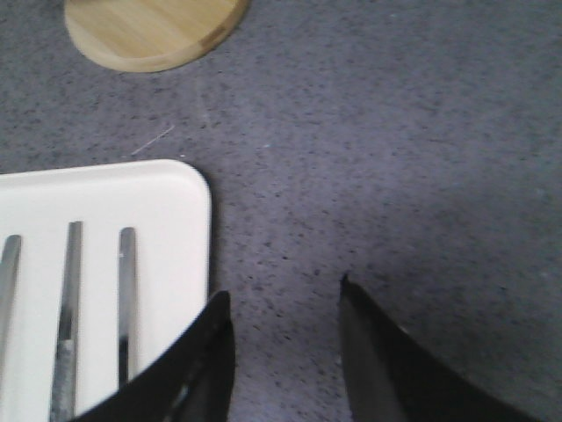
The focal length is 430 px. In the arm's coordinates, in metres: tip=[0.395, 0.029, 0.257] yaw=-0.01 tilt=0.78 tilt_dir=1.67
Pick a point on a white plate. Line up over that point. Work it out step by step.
White plate: at (159, 197)
Spot straight below the gripper: (315, 359)
Error right in the picture ~ -0.098 m
Error up in the picture ~ 0.102 m
Picture right, in the arm's axes = (cos(yaw), sin(yaw)) = (cos(-0.01), sin(-0.01)) = (1.000, -0.010)
Picture up, in the arm's axes = (-sin(yaw), cos(yaw)) = (0.010, 1.000)
Move = error right * picture right + error up * picture up = -0.098 * (1.000, -0.010) + 0.102 * (0.010, 1.000) = (-0.097, 0.103) m
Goal = tip + move = (0.395, 0.029) + (-0.097, 0.103) = (0.298, 0.132) m
Distance to move = sqrt((-0.097)**2 + 0.103**2) = 0.141 m
Lined up before the move (within 0.02 m)? 0.141 >= 0.02, so no
